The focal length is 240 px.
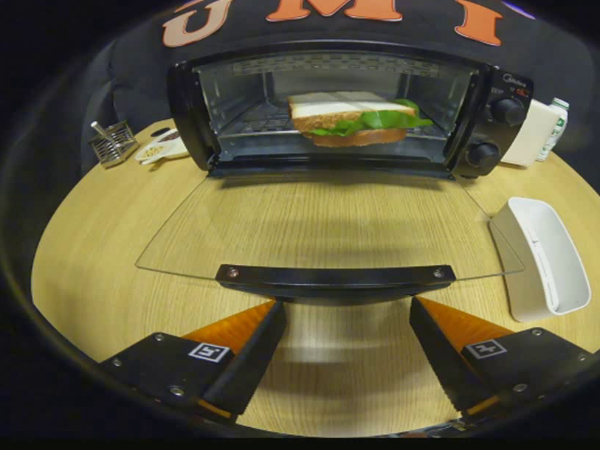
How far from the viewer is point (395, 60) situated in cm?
18.0

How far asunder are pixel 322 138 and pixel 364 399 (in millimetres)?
241

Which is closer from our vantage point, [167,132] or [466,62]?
[466,62]

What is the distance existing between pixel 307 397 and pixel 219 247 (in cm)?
17.1

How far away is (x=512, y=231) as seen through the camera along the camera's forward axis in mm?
162

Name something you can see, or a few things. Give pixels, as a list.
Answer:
- black handle [334, 282]

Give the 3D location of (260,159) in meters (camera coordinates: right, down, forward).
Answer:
(-0.051, -0.090, 0.283)

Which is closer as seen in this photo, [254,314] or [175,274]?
[254,314]

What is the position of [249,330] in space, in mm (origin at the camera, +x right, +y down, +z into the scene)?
(-30, 65, 117)

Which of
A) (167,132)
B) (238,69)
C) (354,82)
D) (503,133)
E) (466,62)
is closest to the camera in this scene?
(466,62)

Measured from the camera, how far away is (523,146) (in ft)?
0.782

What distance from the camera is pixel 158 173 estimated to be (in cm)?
34.7

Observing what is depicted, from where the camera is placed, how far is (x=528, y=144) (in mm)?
232

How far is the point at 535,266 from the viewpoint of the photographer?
0.123 m

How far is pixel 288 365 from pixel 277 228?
14.4cm

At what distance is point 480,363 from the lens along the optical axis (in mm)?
55

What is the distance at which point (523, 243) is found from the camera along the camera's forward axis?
143 mm

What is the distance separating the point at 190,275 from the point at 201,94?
21.2 centimetres
